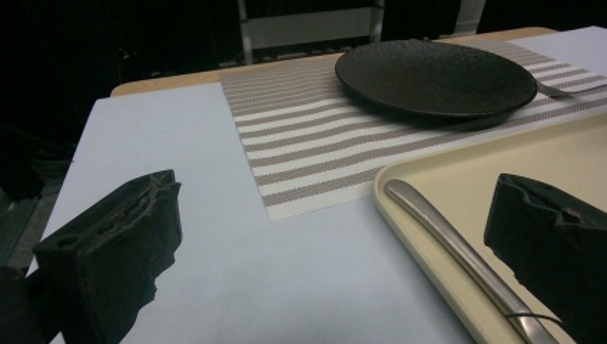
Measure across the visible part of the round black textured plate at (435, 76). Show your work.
Physical size ≈ 20.1 cm
Edge pixels: (335, 66), (535, 92)
Size in the image = √((535 - 335)² + (92 - 66)²) = 202 px
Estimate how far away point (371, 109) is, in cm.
32.3
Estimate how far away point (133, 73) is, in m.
1.490
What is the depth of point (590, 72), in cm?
39.2
